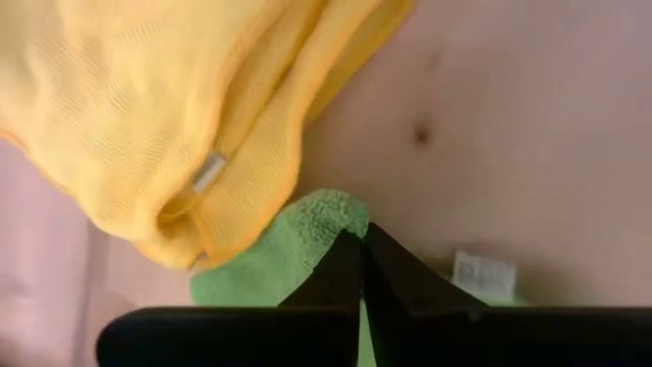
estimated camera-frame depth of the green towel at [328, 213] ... 4.1 inches
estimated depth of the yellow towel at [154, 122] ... 4.3 inches
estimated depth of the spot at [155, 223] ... 4.8 inches
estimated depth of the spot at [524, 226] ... 4.5 inches
